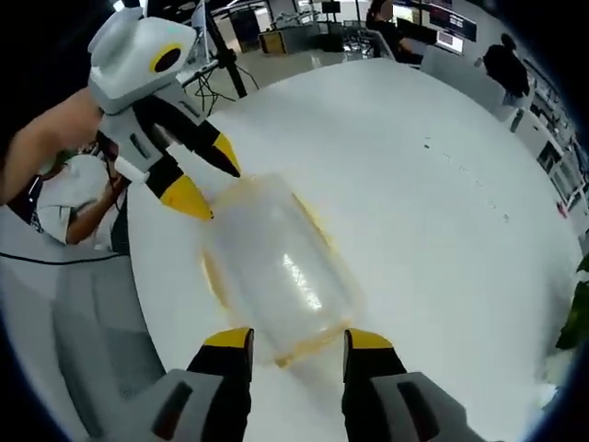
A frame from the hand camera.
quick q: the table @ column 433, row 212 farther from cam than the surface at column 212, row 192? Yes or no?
no
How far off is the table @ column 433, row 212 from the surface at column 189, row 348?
roughly 38.9 cm
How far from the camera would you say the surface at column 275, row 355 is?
roughly 18.9 cm
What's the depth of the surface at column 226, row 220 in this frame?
roughly 27.5 cm
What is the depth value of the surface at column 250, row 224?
roughly 26.4 cm
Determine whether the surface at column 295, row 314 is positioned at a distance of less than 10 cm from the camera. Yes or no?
no
